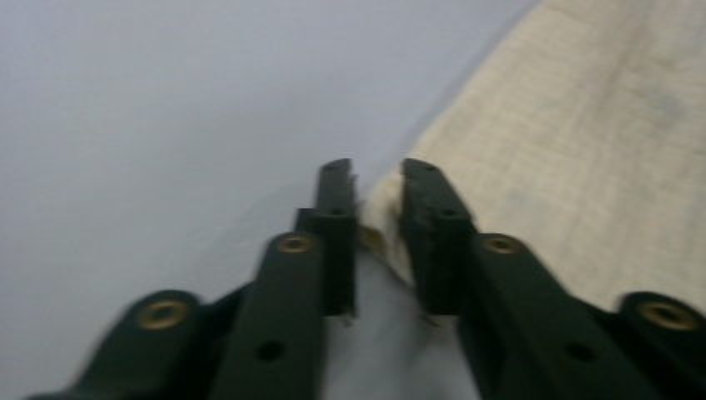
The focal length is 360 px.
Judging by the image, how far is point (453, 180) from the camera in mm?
109

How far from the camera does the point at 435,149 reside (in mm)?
118

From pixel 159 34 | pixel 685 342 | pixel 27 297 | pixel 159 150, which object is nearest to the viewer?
pixel 685 342

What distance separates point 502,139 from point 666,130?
7.5 centimetres

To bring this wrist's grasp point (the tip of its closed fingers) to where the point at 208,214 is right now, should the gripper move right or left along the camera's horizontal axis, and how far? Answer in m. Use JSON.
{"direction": "left", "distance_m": 0.055}

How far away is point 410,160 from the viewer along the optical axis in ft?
0.343

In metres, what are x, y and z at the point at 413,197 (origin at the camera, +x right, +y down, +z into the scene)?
(0.015, -0.001, 0.088)

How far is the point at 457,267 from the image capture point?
0.079 m

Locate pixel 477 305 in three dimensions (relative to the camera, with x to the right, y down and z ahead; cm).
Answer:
(2.4, 2.1, 7.1)

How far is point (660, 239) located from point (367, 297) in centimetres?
8.9

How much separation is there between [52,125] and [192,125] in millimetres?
45

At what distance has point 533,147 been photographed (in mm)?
123

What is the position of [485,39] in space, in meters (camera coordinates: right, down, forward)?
(0.062, -0.076, 0.169)

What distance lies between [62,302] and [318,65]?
0.117 m

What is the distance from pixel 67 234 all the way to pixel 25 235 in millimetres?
11

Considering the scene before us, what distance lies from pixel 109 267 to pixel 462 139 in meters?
0.114

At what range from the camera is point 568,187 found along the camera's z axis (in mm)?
112

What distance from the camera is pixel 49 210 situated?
107mm

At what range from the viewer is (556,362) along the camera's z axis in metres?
0.048

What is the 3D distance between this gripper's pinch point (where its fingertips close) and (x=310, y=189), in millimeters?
26

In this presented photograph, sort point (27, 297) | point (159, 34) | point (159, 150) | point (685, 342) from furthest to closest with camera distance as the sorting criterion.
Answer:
point (159, 34) > point (159, 150) > point (27, 297) > point (685, 342)

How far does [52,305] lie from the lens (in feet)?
0.309

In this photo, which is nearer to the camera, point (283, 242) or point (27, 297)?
point (283, 242)

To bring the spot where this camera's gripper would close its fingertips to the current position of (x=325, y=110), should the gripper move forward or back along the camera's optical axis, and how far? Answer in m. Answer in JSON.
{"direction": "forward", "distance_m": 0.026}

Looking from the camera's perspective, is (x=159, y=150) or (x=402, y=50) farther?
(x=402, y=50)

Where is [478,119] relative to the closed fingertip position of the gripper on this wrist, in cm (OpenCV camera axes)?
(3.5, -3.1, 1.8)

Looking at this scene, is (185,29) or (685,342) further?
(185,29)
